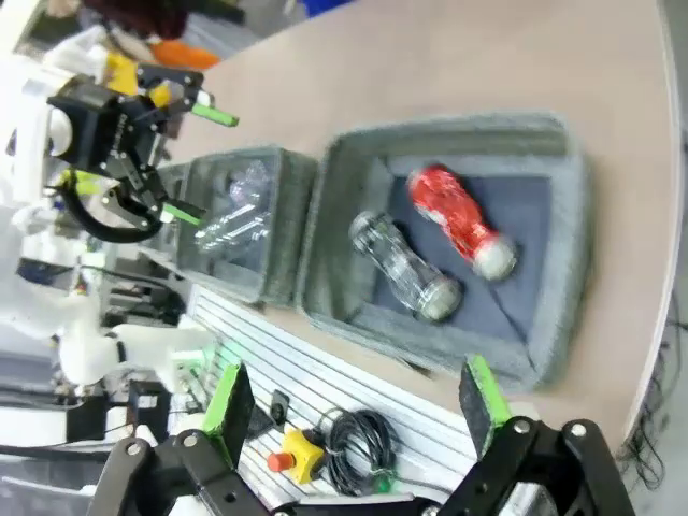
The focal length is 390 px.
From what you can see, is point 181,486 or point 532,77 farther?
point 532,77

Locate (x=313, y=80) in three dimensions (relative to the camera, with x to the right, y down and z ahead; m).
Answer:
(-0.058, -0.333, 0.647)

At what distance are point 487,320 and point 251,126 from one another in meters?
0.634

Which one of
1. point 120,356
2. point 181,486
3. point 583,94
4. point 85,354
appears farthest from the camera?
point 120,356

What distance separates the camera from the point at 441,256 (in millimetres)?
417

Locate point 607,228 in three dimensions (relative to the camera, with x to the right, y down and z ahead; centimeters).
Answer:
(23.9, -3.4, 30.0)

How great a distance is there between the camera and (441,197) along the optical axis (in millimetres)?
376

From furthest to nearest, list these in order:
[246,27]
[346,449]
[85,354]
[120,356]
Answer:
[246,27], [120,356], [85,354], [346,449]

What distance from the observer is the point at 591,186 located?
31.5 centimetres

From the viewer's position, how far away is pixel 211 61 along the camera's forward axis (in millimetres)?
2219

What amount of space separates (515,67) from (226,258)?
0.584m

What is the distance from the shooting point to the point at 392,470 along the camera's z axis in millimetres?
557

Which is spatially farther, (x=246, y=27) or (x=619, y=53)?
(x=246, y=27)

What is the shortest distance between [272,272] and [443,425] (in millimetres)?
331

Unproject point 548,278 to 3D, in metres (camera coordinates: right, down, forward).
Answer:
(0.186, 0.012, 0.325)

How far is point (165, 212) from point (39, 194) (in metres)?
0.124

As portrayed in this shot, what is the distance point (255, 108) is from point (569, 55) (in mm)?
631

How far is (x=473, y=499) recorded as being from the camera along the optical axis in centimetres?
7.9

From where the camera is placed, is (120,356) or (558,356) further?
(120,356)

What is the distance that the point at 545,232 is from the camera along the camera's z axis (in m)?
0.337

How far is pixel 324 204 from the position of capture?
45.4 centimetres

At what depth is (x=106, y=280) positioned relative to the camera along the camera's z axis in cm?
204.2

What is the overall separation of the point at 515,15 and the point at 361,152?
27.2 centimetres
